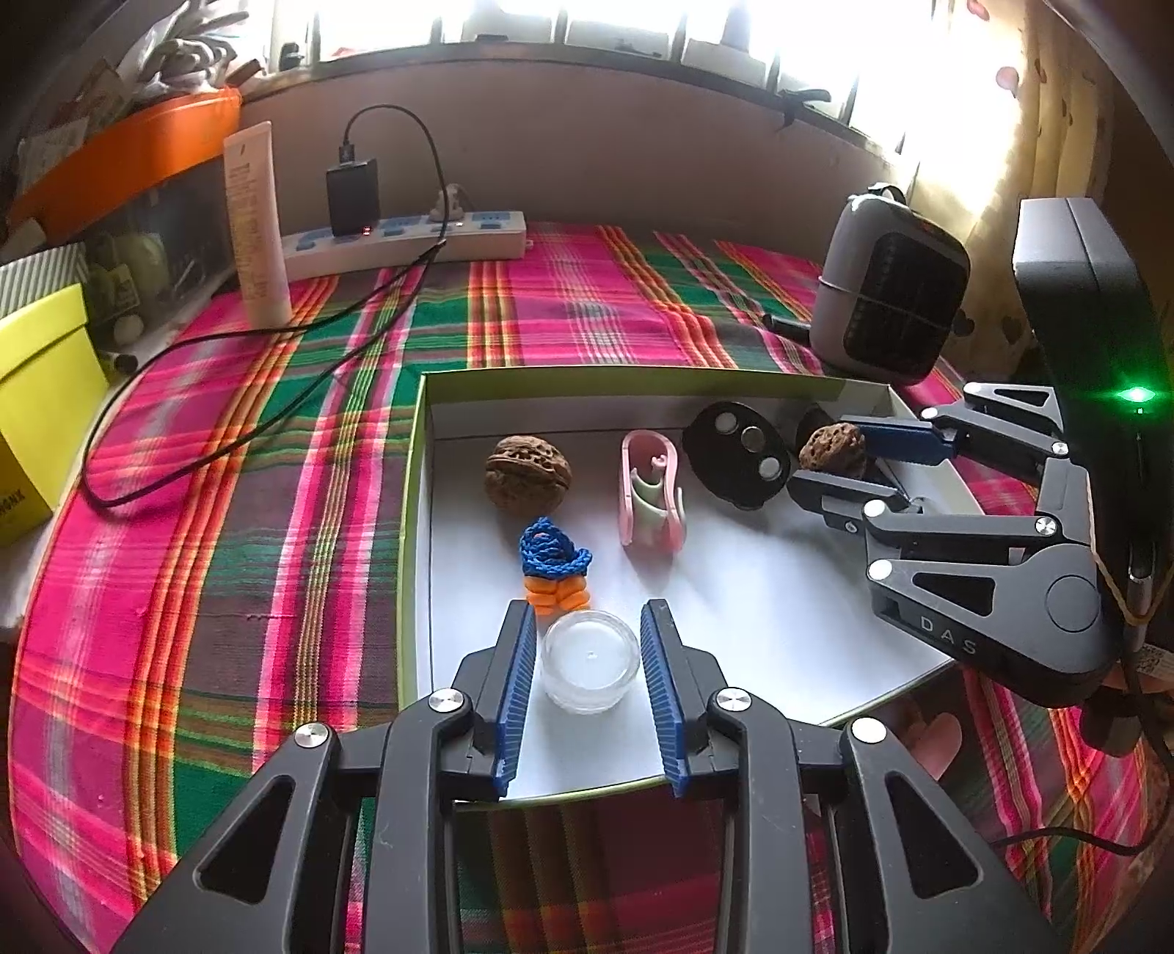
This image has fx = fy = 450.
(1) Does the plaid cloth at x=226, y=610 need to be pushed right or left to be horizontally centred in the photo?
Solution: right
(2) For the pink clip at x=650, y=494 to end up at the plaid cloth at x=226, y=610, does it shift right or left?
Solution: left
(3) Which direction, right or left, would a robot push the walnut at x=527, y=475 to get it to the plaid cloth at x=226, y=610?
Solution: left
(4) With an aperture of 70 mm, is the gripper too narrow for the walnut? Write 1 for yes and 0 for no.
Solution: 0
